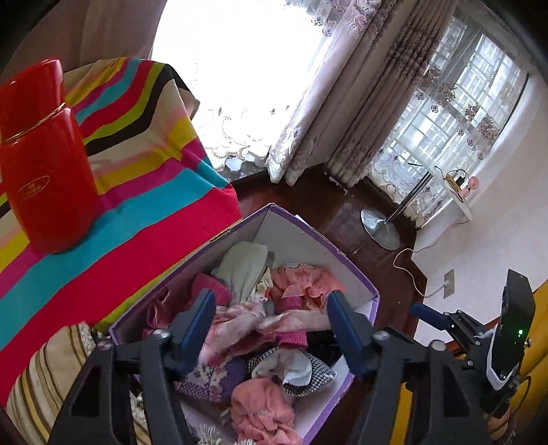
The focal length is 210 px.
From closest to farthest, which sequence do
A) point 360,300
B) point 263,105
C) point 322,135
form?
point 360,300 < point 263,105 < point 322,135

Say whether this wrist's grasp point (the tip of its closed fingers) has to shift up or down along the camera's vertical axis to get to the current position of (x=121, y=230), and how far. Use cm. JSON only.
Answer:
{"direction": "up", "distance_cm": 3.9}

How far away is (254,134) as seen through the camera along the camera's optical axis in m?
1.109

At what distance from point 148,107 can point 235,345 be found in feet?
1.509

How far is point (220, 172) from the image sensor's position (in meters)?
1.120

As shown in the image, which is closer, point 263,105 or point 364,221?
point 263,105

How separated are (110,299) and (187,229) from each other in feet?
0.452

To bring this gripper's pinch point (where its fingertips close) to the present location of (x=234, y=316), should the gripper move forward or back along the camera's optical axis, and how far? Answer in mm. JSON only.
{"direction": "forward", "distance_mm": 102}

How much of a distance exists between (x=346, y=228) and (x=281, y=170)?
583 mm

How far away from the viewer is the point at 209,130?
0.869 meters

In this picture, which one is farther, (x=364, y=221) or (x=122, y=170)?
(x=364, y=221)

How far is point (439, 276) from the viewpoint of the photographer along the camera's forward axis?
1.098m

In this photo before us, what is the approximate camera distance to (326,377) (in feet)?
0.677

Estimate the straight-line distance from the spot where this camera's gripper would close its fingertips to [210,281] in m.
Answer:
0.148

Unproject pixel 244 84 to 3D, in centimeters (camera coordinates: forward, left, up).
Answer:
(76.4, 11.9, 66.5)

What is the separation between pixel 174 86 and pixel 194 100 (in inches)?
3.10

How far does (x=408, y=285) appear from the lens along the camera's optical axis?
3.949 ft

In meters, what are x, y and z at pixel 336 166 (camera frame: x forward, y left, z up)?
(1.626, -0.545, 0.560)

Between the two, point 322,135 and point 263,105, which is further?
point 322,135

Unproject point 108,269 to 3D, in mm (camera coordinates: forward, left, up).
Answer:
(194, 193, -43)

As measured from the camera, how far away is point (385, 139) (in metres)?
1.316

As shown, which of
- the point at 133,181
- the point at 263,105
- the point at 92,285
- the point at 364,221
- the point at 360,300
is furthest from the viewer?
the point at 364,221

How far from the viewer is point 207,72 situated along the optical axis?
0.595m

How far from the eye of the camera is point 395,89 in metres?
1.041

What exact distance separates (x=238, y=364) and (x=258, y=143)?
3.954 ft

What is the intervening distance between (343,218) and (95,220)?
4.642 feet

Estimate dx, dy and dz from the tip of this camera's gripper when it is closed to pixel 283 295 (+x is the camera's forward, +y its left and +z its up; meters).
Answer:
(0.190, -0.020, -0.061)
